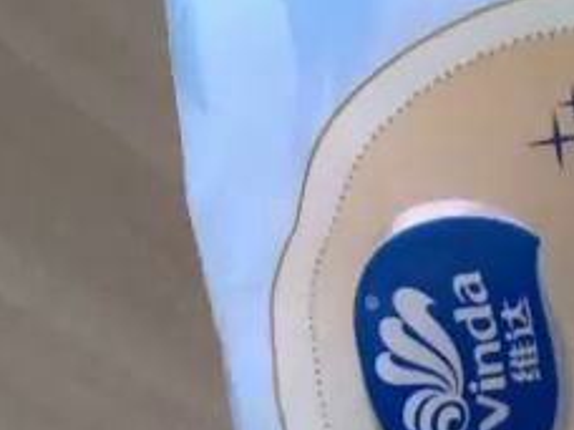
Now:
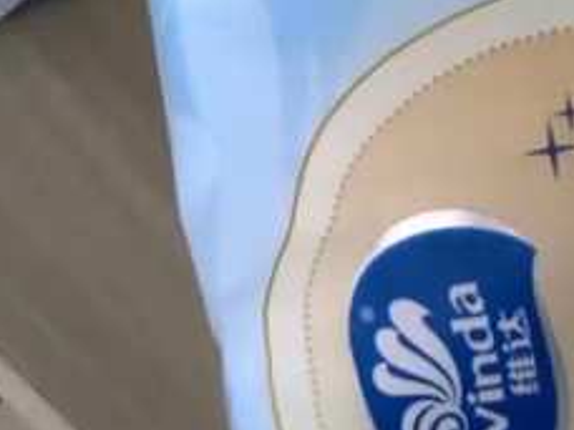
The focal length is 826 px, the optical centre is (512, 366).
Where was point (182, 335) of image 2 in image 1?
out of view
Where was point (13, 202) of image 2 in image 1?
out of view
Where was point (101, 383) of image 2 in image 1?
out of view
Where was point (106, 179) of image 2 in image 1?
out of view
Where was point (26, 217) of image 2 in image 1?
out of view
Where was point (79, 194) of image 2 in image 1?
out of view
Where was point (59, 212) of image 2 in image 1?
out of view
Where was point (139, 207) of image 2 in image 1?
out of view
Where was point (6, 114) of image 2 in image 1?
out of view
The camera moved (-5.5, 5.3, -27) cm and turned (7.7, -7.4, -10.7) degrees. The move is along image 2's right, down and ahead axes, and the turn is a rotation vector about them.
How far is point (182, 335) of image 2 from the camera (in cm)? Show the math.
Match in image 1: out of view, so can't triangulate
Estimated depth ≈ 49.8 cm
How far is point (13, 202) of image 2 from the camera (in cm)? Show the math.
Match in image 1: out of view, so can't triangulate
Estimated depth ≈ 43.2 cm
